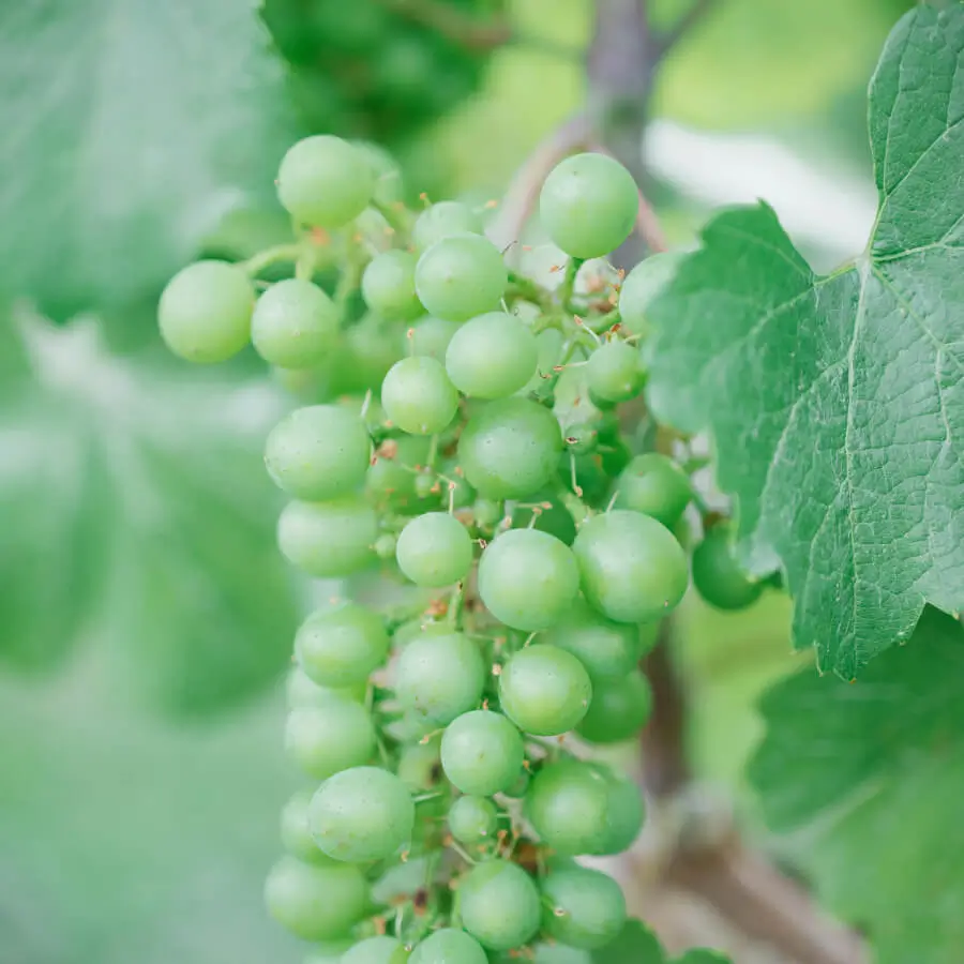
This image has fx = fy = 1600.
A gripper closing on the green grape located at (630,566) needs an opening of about 11 mm.
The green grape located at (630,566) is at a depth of 169 mm.
